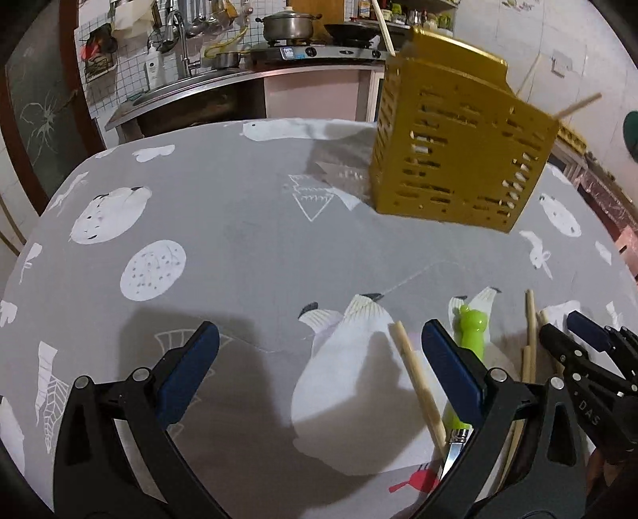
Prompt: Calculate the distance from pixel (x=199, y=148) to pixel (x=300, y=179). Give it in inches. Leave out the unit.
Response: 6.3

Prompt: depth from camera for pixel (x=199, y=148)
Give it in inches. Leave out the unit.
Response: 10.7

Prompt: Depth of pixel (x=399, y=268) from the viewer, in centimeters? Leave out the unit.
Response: 16.7

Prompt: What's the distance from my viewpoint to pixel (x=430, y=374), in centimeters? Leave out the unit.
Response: 11.9

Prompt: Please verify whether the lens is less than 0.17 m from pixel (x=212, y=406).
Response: Yes

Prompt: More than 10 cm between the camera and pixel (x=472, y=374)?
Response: No

